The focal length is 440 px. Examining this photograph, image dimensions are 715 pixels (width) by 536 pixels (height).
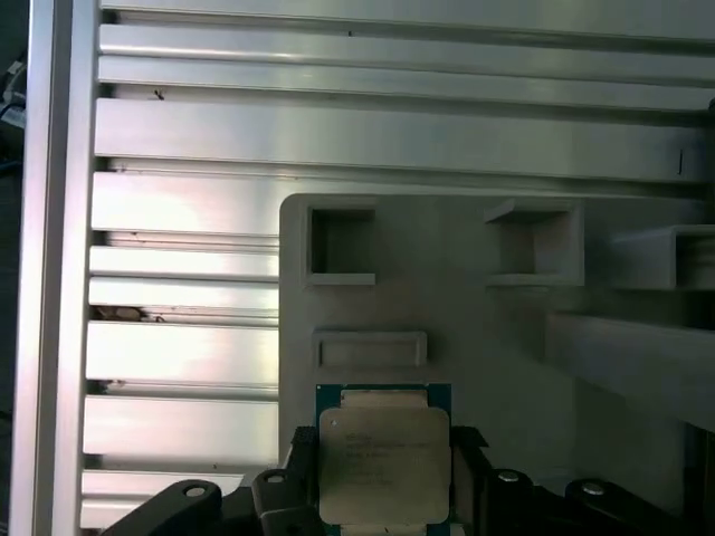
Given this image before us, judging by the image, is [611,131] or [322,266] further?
[611,131]

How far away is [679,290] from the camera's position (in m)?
0.237

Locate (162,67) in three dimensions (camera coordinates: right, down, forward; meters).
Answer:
(-0.104, -0.112, 0.236)

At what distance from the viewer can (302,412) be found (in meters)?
0.229

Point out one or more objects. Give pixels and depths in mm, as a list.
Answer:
- fixture plate (447, 290): 232 mm
- small silver green-rimmed square cpu (385, 462): 145 mm
- table (180, 139): 236 mm

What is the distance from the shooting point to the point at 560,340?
0.223m

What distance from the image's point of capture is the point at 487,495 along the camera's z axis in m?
0.112

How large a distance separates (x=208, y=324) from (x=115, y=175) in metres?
0.093

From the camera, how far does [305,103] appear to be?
23.8 centimetres

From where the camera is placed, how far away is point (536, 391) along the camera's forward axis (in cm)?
23.4

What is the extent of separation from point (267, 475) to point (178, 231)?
15.8 cm

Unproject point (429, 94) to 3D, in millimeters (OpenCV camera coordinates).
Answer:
(40, -98, 239)

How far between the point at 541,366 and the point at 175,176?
21.9 cm

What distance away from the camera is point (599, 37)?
24.1 centimetres

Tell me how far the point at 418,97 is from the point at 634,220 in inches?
5.24

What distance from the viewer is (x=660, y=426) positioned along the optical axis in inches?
9.31

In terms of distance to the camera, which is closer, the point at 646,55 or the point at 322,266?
the point at 322,266
